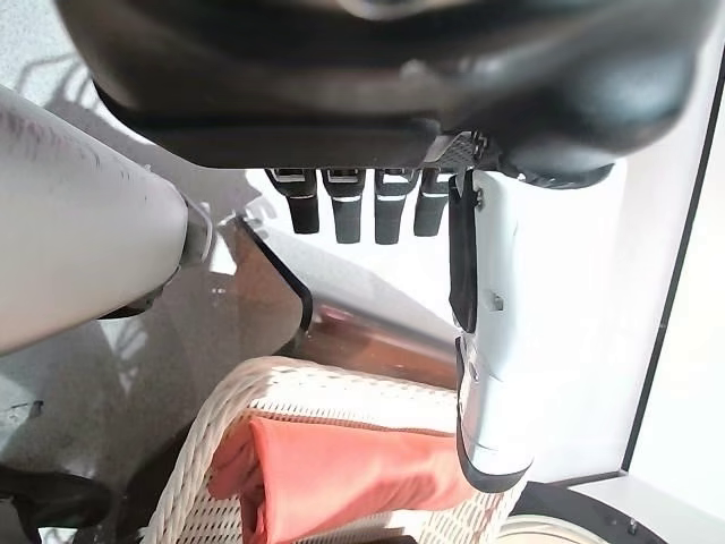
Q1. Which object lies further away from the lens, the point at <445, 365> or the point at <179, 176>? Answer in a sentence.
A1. That would be the point at <179, 176>.

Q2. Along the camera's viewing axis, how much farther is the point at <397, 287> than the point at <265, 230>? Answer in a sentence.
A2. The point at <397, 287> is 19.6 cm farther back.

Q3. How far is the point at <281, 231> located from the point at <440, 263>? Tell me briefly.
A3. 40.2 cm or so.

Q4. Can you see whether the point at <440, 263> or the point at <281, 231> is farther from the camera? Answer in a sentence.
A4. The point at <440, 263> lies farther out.

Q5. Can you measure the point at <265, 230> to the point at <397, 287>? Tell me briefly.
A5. About 31.8 cm.

